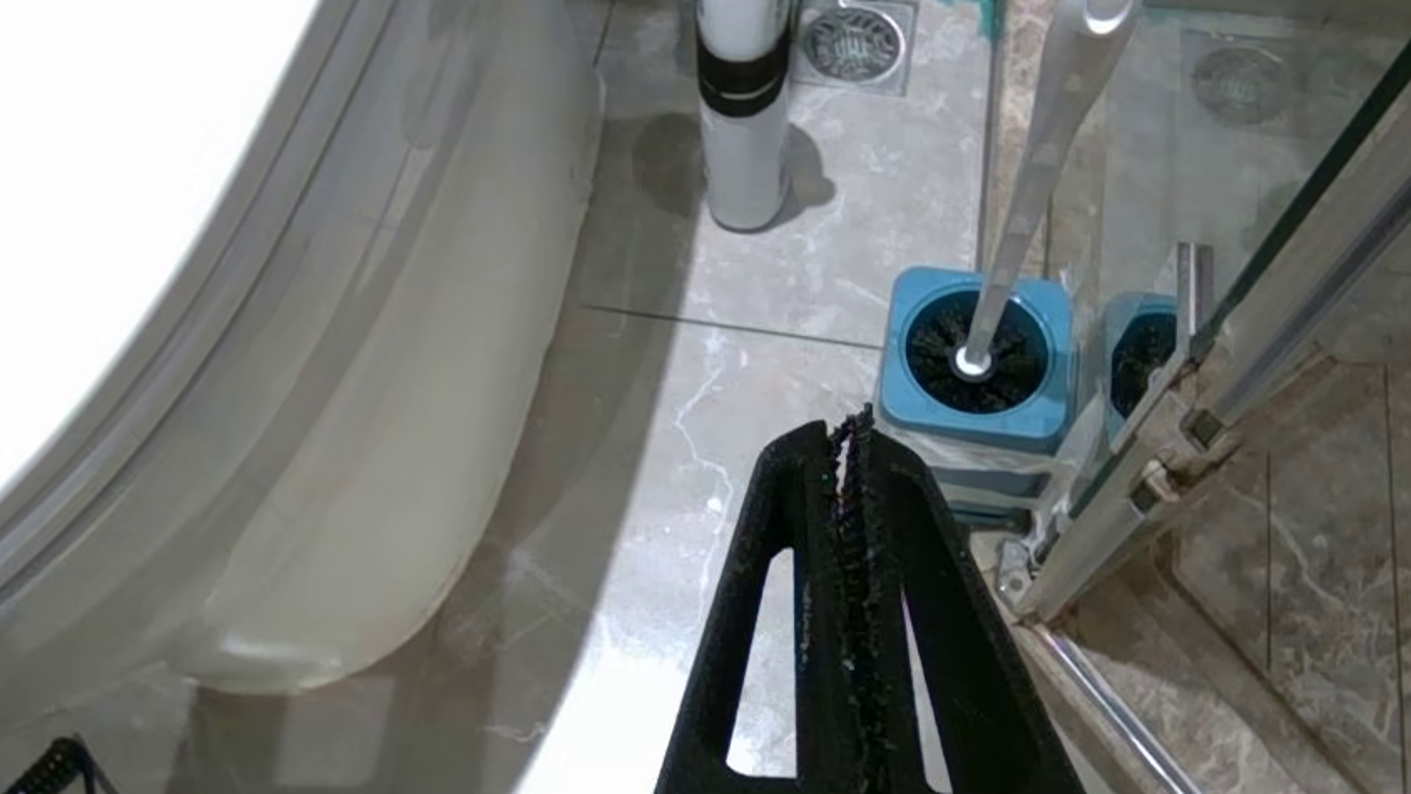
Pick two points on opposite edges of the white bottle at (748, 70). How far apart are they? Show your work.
True size: about 5.5 cm
Endpoints: (699, 70), (786, 70)
Size in pixels = 786 - 699 = 87 px
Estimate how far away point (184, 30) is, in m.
0.327
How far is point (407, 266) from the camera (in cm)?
50.2
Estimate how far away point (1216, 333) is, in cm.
38.2
